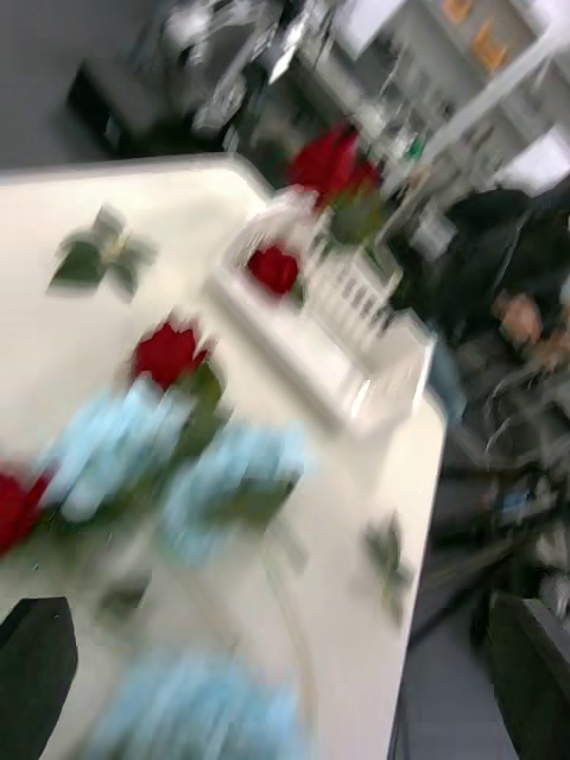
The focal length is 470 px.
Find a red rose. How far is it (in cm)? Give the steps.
Location: (278, 273)
Edge pixels: (254, 252), (293, 283)
Apparent size = √((293 − 254)² + (283 − 252)²) = 50 px
True size ≈ 8.1 cm
Depth = focal length × true size ÷ apparent size = 470 × 8.1 ÷ 50 = 76.1 cm
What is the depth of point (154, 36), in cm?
285.2
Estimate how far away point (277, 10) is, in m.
1.755
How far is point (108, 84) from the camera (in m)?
1.901
